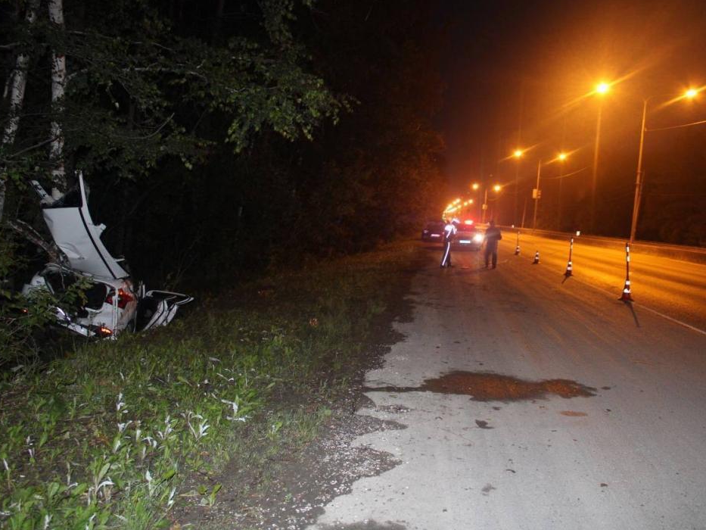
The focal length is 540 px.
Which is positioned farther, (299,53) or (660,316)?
(660,316)

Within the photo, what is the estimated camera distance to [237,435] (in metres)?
4.67

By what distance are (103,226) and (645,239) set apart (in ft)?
181

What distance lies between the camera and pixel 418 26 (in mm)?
30325

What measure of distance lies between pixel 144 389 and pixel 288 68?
4.63 m

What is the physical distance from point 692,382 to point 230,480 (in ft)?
19.4

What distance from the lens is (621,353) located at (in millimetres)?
8294

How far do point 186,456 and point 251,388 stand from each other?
1632 mm

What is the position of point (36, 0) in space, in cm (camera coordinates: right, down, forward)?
(-453, -379, 764)

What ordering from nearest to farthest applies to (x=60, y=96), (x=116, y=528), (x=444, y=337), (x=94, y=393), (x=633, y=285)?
(x=116, y=528) → (x=94, y=393) → (x=60, y=96) → (x=444, y=337) → (x=633, y=285)

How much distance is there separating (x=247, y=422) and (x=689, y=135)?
53.6m

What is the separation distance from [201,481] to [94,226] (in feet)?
18.2

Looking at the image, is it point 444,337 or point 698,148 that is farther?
point 698,148

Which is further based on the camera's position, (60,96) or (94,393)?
(60,96)

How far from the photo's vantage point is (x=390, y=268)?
2058 cm

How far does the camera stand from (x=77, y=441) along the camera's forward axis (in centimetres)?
427

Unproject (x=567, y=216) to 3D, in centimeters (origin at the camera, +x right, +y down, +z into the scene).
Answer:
(2917, -663, 7371)

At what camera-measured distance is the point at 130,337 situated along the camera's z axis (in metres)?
7.69

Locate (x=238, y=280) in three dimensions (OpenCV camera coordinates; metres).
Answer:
(-3.79, 0.51, 17.78)

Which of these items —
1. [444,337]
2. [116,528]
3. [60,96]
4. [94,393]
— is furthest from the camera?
[444,337]

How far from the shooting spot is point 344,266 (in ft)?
66.4

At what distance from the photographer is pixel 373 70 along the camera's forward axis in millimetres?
24717

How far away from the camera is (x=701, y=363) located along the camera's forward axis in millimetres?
7766
